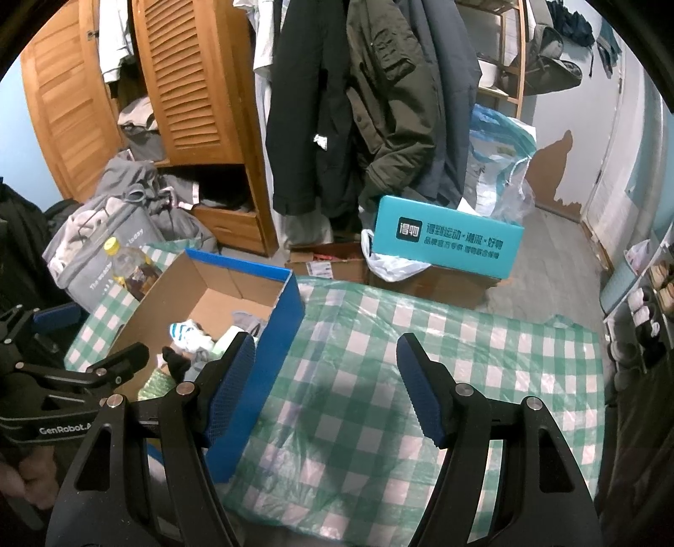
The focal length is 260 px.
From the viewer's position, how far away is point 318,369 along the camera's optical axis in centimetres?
35.8

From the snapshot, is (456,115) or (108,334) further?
(108,334)

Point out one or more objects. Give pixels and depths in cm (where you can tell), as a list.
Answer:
- shoe rack (649, 303)
- box (270, 337): 31.5 cm

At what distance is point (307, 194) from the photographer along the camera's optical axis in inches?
25.04

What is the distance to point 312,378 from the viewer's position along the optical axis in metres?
0.349

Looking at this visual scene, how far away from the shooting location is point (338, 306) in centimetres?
42.7

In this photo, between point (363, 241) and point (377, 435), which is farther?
point (363, 241)

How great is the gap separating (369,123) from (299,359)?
0.530 m

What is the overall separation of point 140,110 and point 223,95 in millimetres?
572

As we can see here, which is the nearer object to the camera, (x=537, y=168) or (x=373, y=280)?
(x=373, y=280)

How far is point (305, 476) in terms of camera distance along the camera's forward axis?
256 mm

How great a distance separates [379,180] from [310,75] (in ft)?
0.945

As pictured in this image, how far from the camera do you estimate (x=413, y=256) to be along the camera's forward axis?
561 mm

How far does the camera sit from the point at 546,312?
77.2cm

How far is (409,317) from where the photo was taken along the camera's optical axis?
1.350 ft

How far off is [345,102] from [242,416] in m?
0.616

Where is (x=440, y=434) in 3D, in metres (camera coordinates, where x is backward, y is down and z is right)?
(-0.061, 0.048, 0.034)

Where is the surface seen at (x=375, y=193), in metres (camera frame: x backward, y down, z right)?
(-0.523, -0.165, 0.102)
